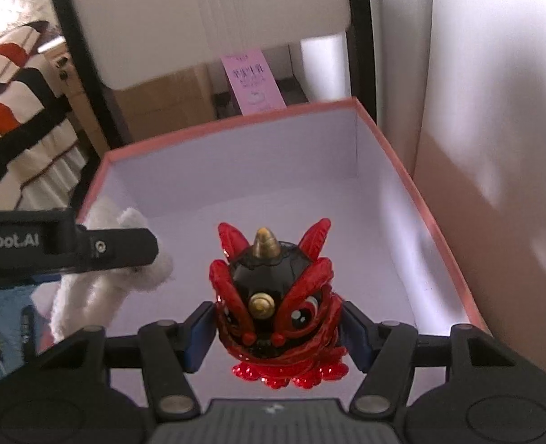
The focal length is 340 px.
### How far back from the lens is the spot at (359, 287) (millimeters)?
About 350 mm from the camera.

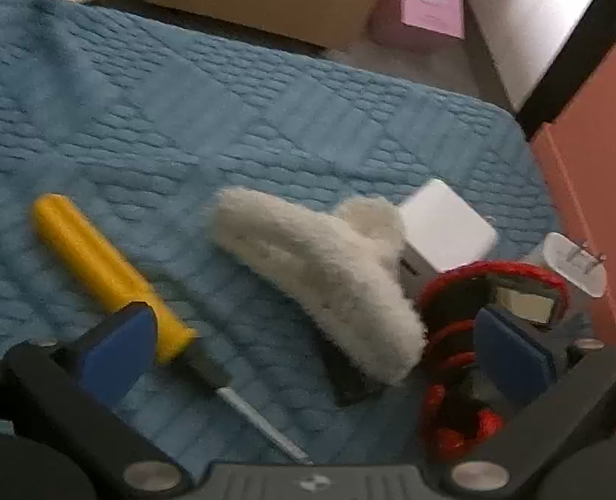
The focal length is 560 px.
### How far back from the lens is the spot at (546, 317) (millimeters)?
About 247 mm from the camera.

